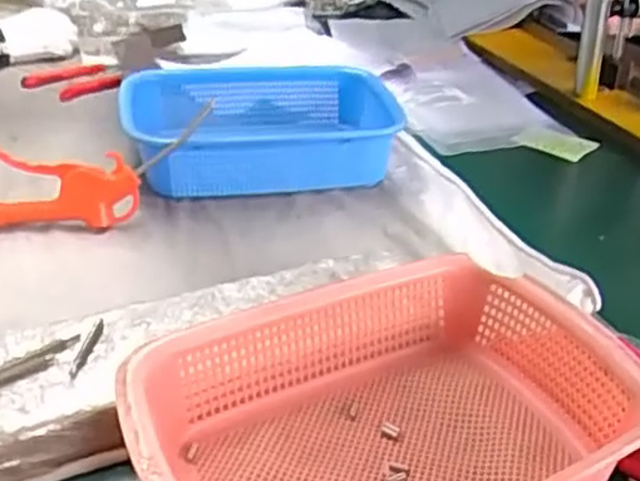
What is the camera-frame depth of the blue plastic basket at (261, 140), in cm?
85.9
